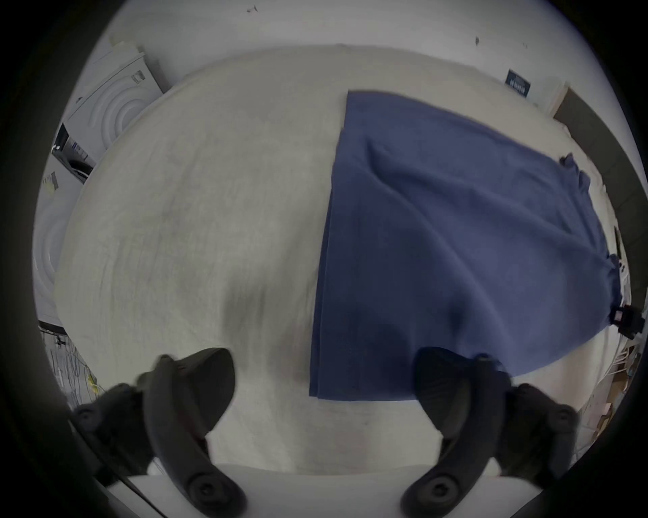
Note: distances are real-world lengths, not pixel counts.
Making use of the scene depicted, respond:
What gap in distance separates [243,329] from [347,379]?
72 mm

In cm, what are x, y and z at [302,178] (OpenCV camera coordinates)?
(-1.8, -6.5, 14.4)

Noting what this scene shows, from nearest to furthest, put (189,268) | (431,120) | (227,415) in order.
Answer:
(227,415), (189,268), (431,120)

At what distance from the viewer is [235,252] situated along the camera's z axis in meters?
0.13

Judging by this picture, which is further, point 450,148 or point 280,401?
point 450,148

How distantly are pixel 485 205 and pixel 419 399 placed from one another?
16.0cm

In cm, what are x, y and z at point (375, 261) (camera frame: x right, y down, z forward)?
(3.2, 0.1, 11.8)

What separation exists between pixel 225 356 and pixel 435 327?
123 mm

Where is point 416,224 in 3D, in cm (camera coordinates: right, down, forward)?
(6.4, -2.4, 12.2)

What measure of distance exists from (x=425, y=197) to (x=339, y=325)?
11.3 centimetres

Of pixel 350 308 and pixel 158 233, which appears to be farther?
pixel 158 233

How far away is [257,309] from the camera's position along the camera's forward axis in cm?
11.5

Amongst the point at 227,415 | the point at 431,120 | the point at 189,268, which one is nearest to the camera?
the point at 227,415

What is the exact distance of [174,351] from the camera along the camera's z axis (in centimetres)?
10.9

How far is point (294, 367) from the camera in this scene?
0.336ft

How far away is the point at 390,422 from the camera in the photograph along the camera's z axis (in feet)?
0.28

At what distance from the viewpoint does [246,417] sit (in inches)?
3.64

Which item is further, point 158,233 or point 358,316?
point 158,233

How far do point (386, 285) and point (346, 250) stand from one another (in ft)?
0.11

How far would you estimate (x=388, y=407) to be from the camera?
0.09 meters

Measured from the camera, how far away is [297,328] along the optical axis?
0.359 ft

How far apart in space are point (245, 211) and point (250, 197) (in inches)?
0.53

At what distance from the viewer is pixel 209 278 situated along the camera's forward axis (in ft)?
0.41
